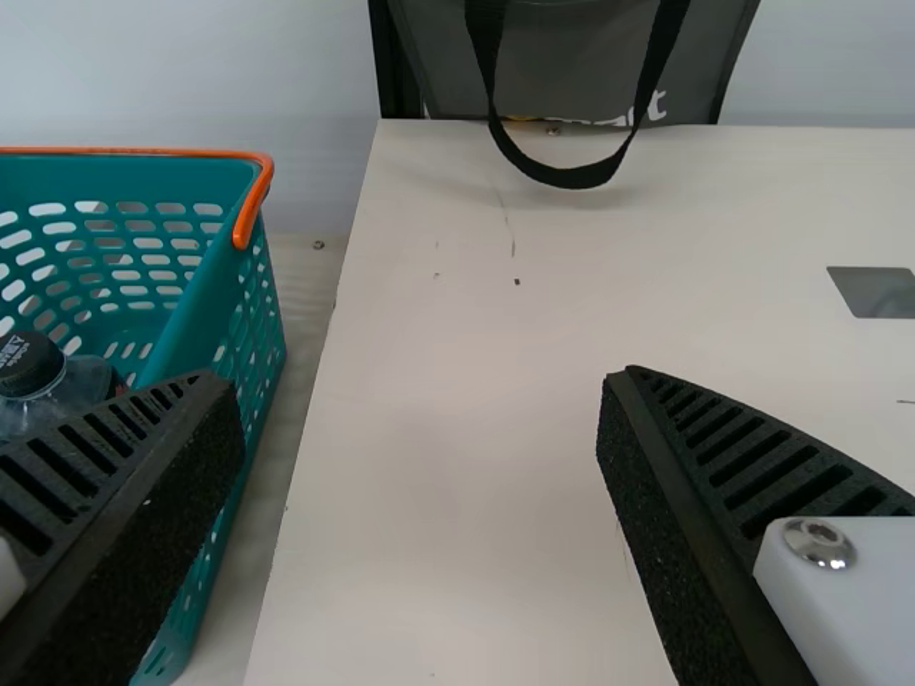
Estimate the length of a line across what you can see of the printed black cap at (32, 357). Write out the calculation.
Physical size ≈ 3.8 cm
Endpoints: (32, 332), (32, 393)
Apparent size = 393 − 332 = 61 px
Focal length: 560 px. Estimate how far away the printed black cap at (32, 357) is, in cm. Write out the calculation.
Depth = focal length × physical size / apparent size = 560 × 3.8 / 61 = 34.9 cm
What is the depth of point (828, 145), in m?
0.514
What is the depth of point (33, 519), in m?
0.074
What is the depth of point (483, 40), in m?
0.334
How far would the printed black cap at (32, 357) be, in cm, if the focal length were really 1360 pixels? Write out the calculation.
Depth = focal length × physical size / apparent size = 1360 × 3.8 / 61 = 84.7 cm
